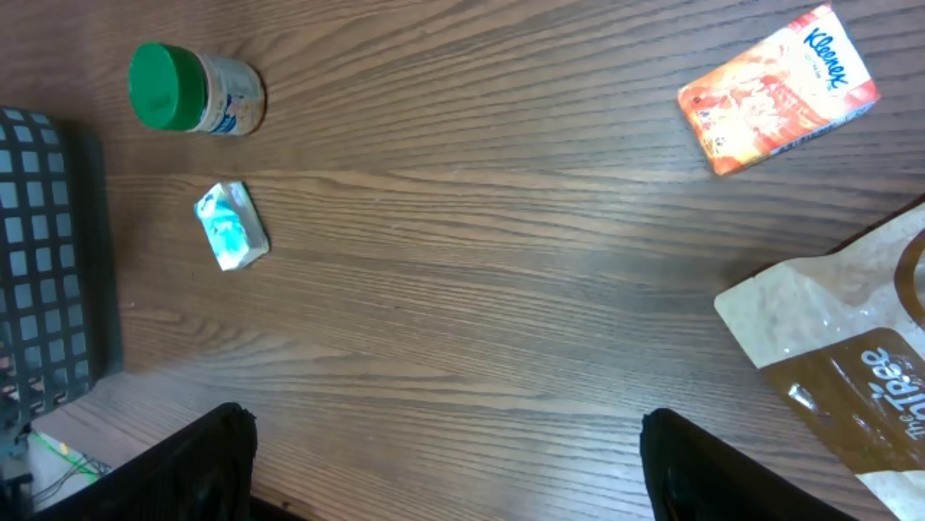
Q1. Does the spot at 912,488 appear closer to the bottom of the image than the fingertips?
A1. yes

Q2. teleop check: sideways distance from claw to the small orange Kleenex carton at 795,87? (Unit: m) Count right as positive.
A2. 0.165

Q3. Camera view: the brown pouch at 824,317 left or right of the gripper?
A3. right

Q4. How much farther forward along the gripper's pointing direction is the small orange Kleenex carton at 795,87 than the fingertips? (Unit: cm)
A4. 17.1

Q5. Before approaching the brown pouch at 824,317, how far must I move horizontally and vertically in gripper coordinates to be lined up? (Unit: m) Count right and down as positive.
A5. [0.177, 0.049]

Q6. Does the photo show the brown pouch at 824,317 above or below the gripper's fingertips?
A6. above

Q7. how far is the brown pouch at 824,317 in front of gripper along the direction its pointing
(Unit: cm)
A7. 12.3

